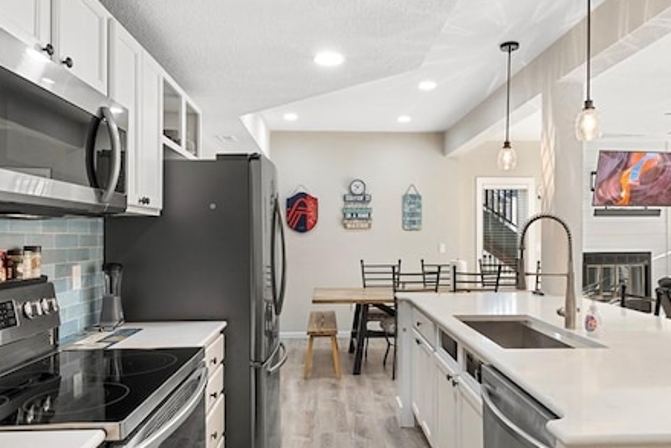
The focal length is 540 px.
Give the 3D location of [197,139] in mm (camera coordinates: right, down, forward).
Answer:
(-948, -576, 3816)

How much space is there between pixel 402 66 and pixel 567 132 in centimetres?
141

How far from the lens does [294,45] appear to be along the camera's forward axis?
2.94m

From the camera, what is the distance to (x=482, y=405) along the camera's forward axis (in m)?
1.92

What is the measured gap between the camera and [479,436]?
2.00 m

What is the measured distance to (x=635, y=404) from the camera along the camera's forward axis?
49.7 inches

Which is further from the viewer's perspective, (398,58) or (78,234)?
(398,58)

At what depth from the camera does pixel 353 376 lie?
5083 mm

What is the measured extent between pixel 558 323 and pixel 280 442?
183cm

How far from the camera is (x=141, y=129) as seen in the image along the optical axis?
249 centimetres

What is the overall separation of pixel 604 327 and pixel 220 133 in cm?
402

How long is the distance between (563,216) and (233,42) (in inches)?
103

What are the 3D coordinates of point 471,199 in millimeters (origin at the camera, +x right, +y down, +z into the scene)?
(1878, -330, 7458)

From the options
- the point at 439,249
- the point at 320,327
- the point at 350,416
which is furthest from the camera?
the point at 439,249

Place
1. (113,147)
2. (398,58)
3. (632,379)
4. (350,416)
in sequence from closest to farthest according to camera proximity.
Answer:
(632,379) < (113,147) < (398,58) < (350,416)

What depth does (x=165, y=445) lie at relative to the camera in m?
1.65

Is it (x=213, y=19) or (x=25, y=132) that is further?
(x=213, y=19)

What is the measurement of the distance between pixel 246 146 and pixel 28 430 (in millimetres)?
4867

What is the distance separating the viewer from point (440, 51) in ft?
13.5

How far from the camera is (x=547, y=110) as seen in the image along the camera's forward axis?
4083 millimetres

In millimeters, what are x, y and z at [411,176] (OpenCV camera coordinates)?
(1032, -630, 7317)

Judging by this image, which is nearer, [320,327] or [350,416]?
[350,416]

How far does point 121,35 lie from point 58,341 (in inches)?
49.8
